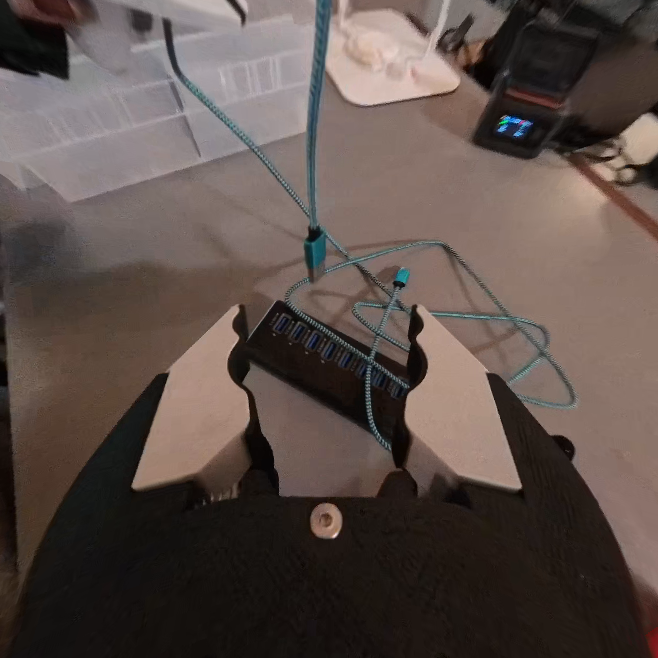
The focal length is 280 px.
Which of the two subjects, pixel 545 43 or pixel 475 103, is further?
pixel 475 103

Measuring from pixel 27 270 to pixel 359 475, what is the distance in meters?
0.321

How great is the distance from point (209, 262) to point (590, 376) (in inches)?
13.14

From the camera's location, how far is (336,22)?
1.387 ft

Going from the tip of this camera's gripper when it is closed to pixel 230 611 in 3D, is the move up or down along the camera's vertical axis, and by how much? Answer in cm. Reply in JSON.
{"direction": "down", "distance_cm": 5.5}

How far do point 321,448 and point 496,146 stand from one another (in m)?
0.378

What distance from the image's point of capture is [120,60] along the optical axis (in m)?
0.122

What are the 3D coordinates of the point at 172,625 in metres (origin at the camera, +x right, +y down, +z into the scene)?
(-0.022, 0.042, 0.039)

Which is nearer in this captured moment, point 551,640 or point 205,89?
point 551,640

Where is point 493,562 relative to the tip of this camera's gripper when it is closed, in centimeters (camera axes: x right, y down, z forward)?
(2.7, 5.2, -10.8)

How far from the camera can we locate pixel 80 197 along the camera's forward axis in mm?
268

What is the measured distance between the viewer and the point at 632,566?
0.174 meters

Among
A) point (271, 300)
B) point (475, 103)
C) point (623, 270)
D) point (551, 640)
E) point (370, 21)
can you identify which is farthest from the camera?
point (370, 21)

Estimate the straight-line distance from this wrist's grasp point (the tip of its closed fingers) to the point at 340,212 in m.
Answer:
0.164

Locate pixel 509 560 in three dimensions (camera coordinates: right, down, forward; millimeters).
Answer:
(30, 38, 45)

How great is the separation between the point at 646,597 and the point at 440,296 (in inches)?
8.97

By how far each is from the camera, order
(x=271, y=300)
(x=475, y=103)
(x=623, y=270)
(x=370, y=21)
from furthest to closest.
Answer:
(x=370, y=21)
(x=475, y=103)
(x=623, y=270)
(x=271, y=300)

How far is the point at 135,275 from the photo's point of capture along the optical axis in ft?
0.788

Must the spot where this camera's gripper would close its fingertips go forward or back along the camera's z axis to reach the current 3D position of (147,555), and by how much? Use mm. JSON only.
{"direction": "back", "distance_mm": 107}

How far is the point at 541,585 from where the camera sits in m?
0.043

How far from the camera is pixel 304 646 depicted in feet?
0.123

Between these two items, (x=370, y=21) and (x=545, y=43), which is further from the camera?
(x=370, y=21)

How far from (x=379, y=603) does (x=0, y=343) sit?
0.454 m

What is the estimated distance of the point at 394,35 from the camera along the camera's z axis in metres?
0.412

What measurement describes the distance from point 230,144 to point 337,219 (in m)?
0.145

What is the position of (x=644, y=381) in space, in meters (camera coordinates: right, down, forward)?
(0.254, 0.042, 0.222)

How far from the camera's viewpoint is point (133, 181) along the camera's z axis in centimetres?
27.9
